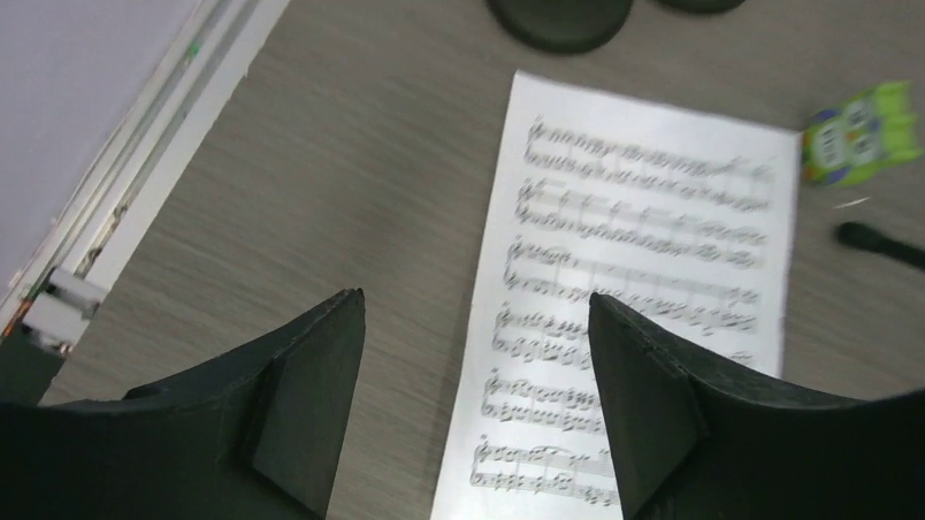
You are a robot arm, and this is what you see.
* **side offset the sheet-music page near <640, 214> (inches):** right: 4.4
